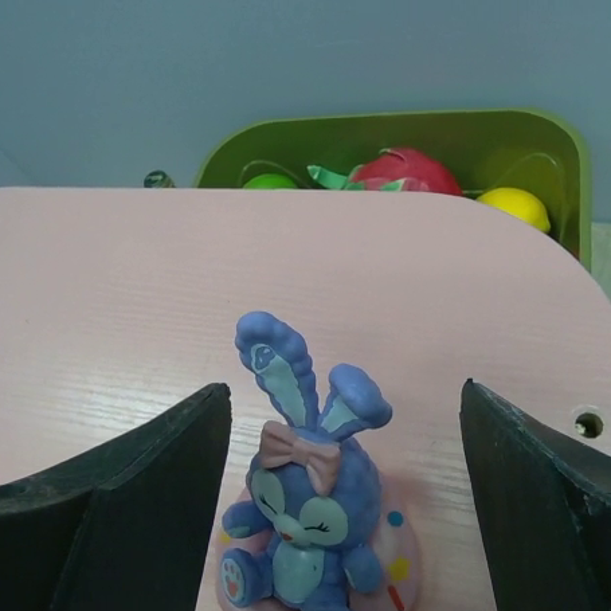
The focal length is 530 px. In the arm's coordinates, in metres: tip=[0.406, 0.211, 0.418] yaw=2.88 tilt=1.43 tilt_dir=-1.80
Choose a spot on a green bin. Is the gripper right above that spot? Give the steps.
Green bin: pixel (529, 151)
Going straight down, the gripper lands at: (342, 393)
Error right in the picture ≈ 0.123 m
Error up in the picture ≈ 0.355 m
Picture right, in the arm's axes = (cos(yaw), sin(yaw)) = (cos(2.88), sin(2.88)) = (-0.966, 0.259)
Picture up, in the arm's axes = (-sin(yaw), cos(yaw)) = (-0.259, -0.966)
Move = error right × picture right + error up × picture up = 0.123 × (-0.966, 0.259) + 0.355 × (-0.259, -0.966) = (-0.211, -0.311) m
Goal = tip + move = (0.406, 0.211) + (-0.211, -0.311) = (0.195, -0.100) m
Length of the move = √((-0.211)² + (-0.311)²) = 0.376 m
Lined up (within 0.02 m)? 0.376 ≥ 0.02, so no
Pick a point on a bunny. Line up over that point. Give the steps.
Bunny: pixel (314, 486)
Going straight down, the gripper lands at: (342, 393)
Error right in the picture ≈ -0.004 m
Error up in the picture ≈ -0.029 m
Picture right, in the arm's axes = (cos(yaw), sin(yaw)) = (cos(2.88), sin(2.88)) = (-0.966, 0.259)
Picture up, in the arm's axes = (-sin(yaw), cos(yaw)) = (-0.259, -0.966)
Move = error right × picture right + error up × picture up = -0.004 × (-0.966, 0.259) + (-0.029) × (-0.259, -0.966) = (0.011, 0.027) m
Goal = tip + move = (0.406, 0.211) + (0.011, 0.027) = (0.417, 0.238) m
Length of the move = √(0.011² + 0.027²) = 0.029 m
Lined up already (within 0.02 m)? 0.029 ≥ 0.02, so no
